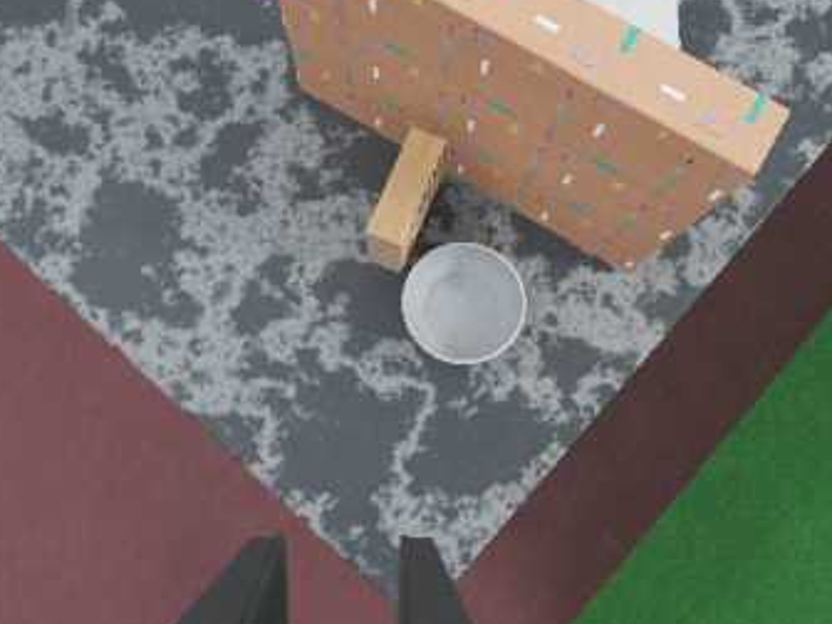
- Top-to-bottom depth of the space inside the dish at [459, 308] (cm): 1.8 cm
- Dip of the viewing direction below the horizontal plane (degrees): 79°
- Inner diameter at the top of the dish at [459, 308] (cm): 6.8 cm
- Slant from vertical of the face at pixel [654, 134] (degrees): 1°
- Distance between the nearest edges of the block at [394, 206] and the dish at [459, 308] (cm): 0.7 cm
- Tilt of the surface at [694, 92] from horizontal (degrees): 0°
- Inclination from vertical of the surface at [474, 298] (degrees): 90°
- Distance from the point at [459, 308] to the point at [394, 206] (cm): 8.1 cm
